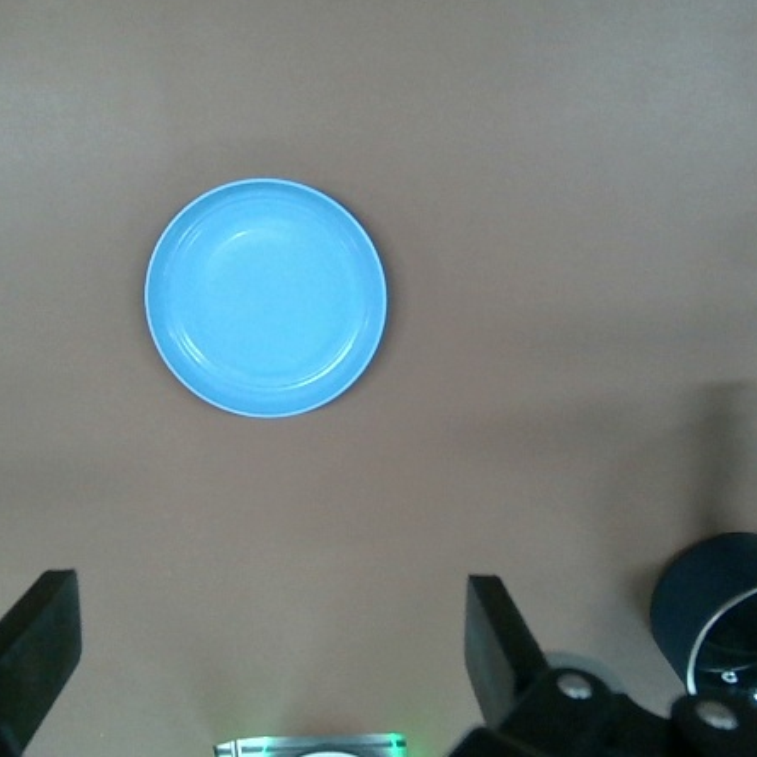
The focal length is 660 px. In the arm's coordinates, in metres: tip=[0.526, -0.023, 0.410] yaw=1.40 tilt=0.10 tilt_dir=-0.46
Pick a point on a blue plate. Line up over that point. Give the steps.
Blue plate: at (267, 298)
Spot straight below the gripper: (317, 322)
Offset right in the picture ≈ -0.041 m
Offset up in the picture ≈ 0.020 m
Picture right, in the arm's axes = (cos(yaw), sin(yaw)) = (cos(1.40), sin(1.40)) = (0.170, 0.985)
Picture up, in the arm's axes = (-sin(yaw), cos(yaw)) = (-0.985, 0.170)
Move = offset right × picture right + offset up × picture up = -0.041 × (0.170, 0.985) + 0.020 × (-0.985, 0.170) = (-0.027, -0.037) m
Goal = tip + move = (0.526, -0.023) + (-0.027, -0.037) = (0.499, -0.060) m
Distance to move = √((-0.027)² + (-0.037)²) = 0.046 m
Lined up already (within 0.02 m)? 0.046 ≥ 0.02, so no
